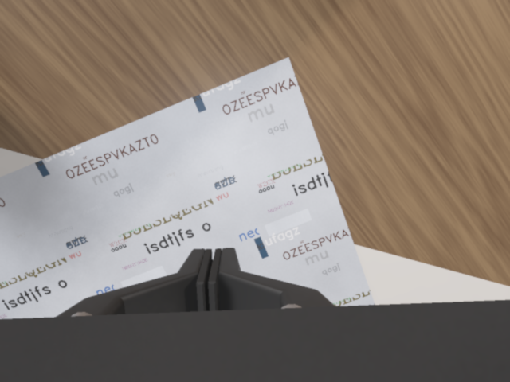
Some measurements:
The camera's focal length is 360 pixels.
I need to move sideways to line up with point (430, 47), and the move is 10cm right.
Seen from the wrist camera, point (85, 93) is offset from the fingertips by 7cm left.
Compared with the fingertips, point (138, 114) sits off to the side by 4cm left.
